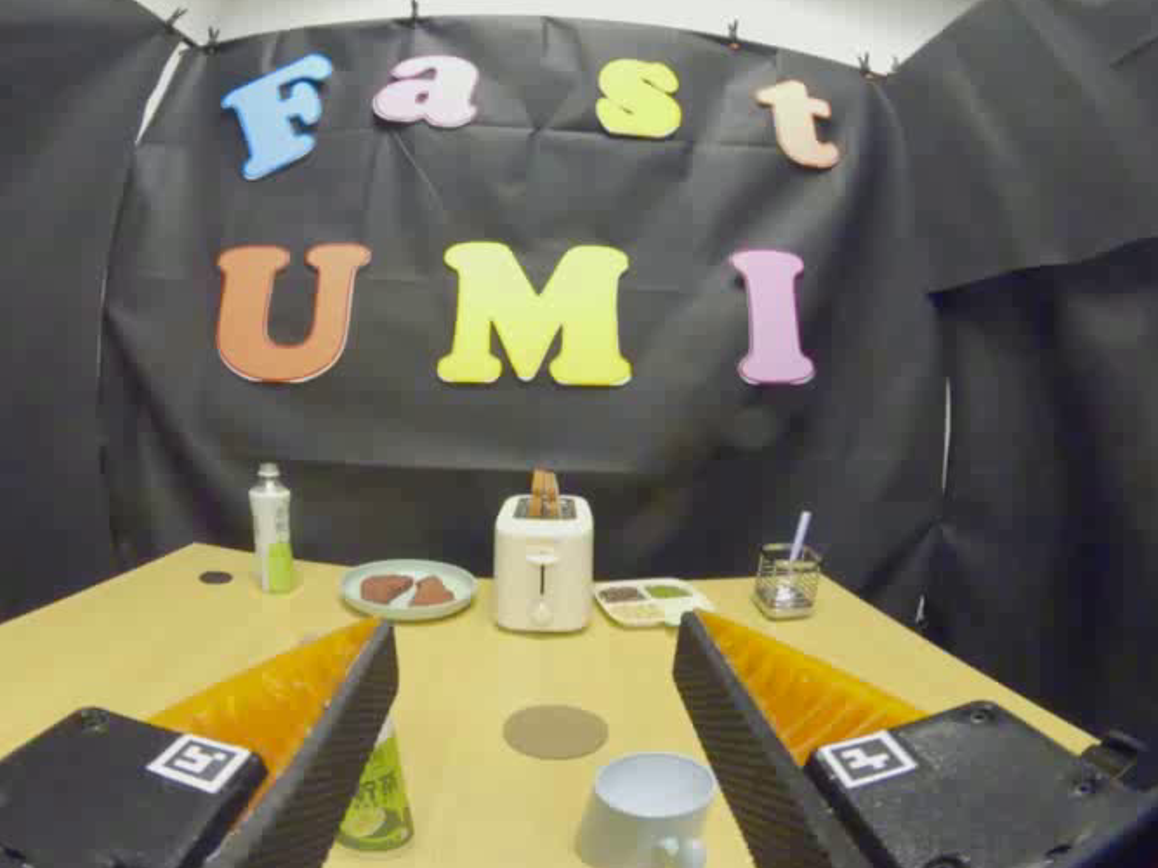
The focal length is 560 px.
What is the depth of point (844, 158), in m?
1.050
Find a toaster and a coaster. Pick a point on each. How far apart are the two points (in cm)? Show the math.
Toaster: pixel (544, 561), depth ≈ 64.1 cm
Coaster: pixel (554, 731), depth ≈ 41.9 cm
Gap across the image ≈ 12.3 cm
Depth gap = 64.1 − 41.9 = 22.2 cm
Straight-line distance = √(gap across the image² + depth gap²) = √(12.3² + 22.2²) = 25.4 cm
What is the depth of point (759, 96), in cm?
106.4
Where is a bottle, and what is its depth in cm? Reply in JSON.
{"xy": [375, 799], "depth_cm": 21.2}
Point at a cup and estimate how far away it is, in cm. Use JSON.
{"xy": [648, 813], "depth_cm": 21.9}
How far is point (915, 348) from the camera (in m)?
1.010
